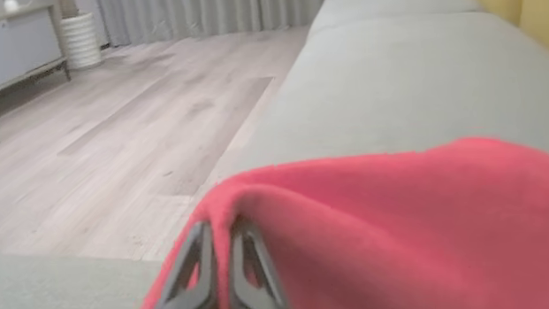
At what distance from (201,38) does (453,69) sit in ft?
10.050

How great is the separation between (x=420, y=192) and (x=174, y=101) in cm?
210.2

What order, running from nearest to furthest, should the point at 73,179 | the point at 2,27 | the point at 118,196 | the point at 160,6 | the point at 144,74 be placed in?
the point at 118,196 → the point at 73,179 → the point at 2,27 → the point at 144,74 → the point at 160,6

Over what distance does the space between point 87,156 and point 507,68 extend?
1379 mm

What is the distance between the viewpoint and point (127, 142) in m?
1.689

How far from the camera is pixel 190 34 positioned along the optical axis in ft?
12.229

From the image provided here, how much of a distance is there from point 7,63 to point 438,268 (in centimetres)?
272.4

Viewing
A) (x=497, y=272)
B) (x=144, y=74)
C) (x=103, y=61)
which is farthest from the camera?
(x=103, y=61)

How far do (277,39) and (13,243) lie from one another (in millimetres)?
2397

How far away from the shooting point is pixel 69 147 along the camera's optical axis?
5.656 feet

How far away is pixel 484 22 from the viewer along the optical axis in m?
1.176

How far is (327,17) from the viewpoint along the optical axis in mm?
1676

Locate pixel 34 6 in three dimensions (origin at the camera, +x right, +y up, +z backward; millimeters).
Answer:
(-1433, 892, -2536)

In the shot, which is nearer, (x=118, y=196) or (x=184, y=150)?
(x=118, y=196)

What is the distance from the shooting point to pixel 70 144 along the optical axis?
1.744 m

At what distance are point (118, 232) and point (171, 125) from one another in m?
0.784

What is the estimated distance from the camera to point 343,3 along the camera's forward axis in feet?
5.942

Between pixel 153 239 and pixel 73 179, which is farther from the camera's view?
pixel 73 179

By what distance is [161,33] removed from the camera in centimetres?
376.3

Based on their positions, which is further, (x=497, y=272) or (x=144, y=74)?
(x=144, y=74)

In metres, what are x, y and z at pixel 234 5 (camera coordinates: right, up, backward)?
(-0.323, 1.170, -3.568)

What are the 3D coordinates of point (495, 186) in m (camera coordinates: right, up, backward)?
(0.059, -0.009, -0.124)

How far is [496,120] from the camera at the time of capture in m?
0.612
